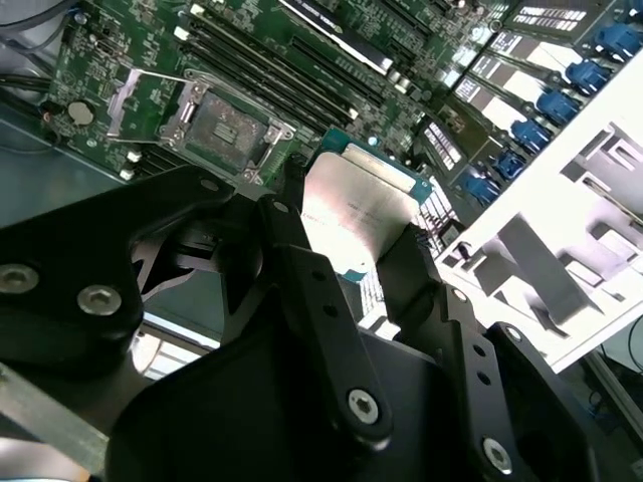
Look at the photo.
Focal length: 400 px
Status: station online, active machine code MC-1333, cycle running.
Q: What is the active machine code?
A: The active machine code is MC-1333.
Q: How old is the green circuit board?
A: Can't tell from the photo.
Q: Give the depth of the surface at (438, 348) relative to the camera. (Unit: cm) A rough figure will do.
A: Looks like 10 cm.
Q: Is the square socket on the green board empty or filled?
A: Empty.
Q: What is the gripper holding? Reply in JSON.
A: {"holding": "cpu"}
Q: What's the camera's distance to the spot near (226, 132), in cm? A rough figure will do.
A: Roughly 35 cm.
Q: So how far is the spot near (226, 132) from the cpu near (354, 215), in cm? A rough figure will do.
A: Best guess: 24 cm.
